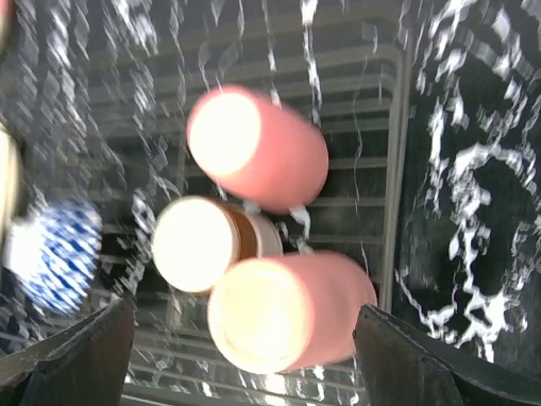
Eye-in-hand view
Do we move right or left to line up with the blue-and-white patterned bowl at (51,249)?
Left
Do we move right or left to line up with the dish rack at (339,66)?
Right
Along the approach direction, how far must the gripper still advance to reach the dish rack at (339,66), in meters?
0.281 m
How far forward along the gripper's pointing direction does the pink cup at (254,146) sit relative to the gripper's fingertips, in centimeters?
13.2 cm
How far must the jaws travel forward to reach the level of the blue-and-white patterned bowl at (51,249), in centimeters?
15.9 cm
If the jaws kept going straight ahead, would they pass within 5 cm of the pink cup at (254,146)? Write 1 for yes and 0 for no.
1
